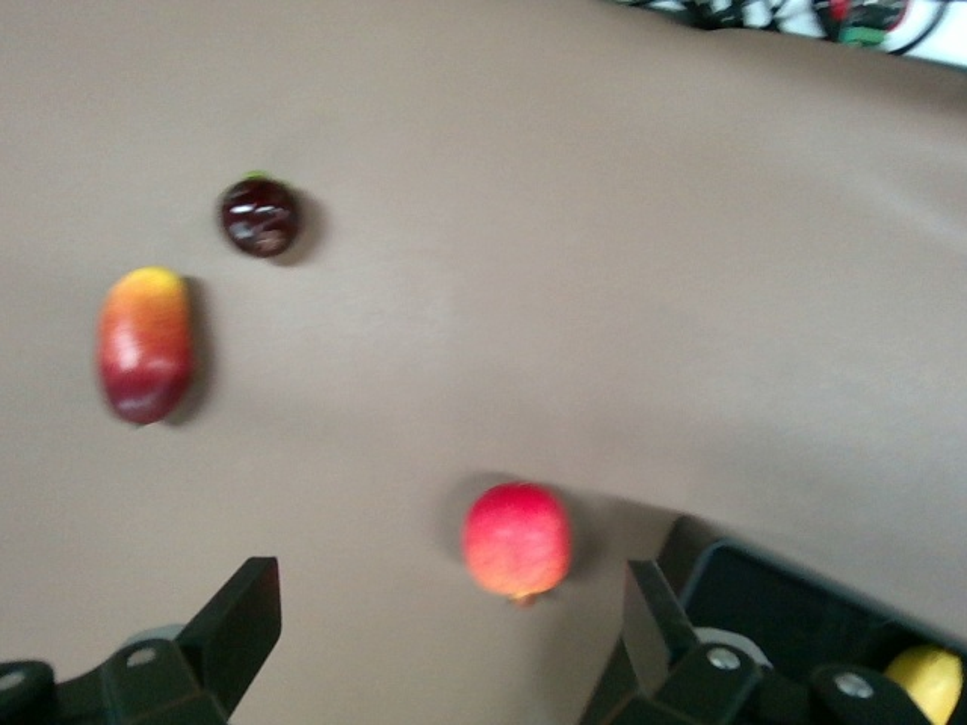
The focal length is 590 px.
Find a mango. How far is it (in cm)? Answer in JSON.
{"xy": [145, 343], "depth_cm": 43.0}
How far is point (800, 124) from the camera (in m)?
0.431
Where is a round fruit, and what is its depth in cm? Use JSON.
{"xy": [517, 539], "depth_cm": 38.3}
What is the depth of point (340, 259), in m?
0.467
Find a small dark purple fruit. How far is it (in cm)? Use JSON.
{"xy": [259, 216], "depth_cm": 42.3}
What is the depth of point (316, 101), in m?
0.467
